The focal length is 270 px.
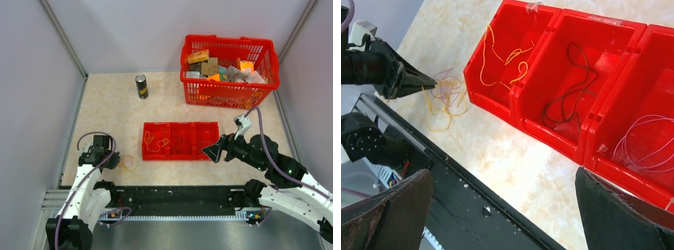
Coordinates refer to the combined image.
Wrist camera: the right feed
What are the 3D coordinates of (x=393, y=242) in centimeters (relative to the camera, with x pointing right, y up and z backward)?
(-4.2, -4.3, -9.5)

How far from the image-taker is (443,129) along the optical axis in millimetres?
548

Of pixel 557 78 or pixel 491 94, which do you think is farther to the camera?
pixel 491 94

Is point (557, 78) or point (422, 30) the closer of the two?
point (557, 78)

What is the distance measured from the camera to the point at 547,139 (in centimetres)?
36.9

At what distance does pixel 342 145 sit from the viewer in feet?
1.471

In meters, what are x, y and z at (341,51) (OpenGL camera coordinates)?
(-0.255, 0.112, -0.410)

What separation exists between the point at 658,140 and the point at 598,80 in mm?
122

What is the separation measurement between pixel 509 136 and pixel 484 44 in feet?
0.521

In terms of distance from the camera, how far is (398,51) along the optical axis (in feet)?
2.414

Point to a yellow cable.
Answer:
(514, 54)

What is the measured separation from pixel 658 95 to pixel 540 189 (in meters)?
0.207

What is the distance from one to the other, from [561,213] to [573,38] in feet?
0.830

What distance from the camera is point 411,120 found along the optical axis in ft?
2.015

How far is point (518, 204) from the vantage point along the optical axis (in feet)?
1.340

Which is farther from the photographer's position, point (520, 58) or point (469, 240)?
point (520, 58)

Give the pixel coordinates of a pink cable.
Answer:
(656,142)

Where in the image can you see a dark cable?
(570, 88)

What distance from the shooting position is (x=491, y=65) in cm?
47.1

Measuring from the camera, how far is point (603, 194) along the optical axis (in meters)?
0.105
